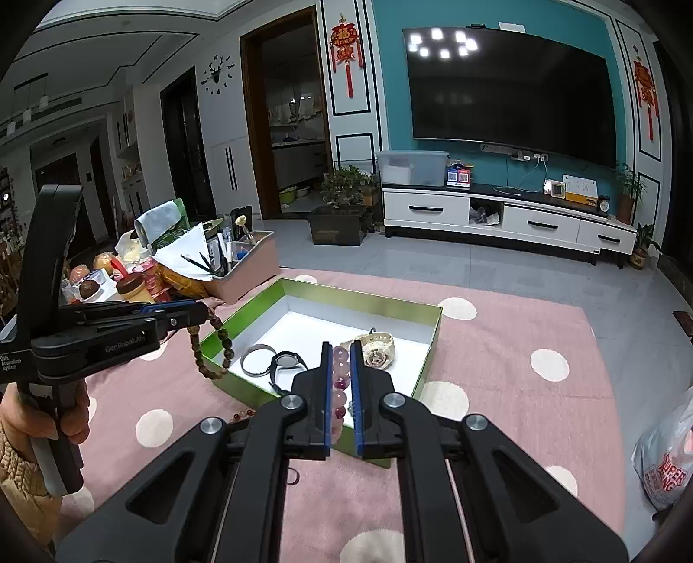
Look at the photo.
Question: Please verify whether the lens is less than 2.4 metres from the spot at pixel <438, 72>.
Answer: yes

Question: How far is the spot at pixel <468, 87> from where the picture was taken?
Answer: 1.35 metres

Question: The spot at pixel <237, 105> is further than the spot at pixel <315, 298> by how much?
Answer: 1.73 metres

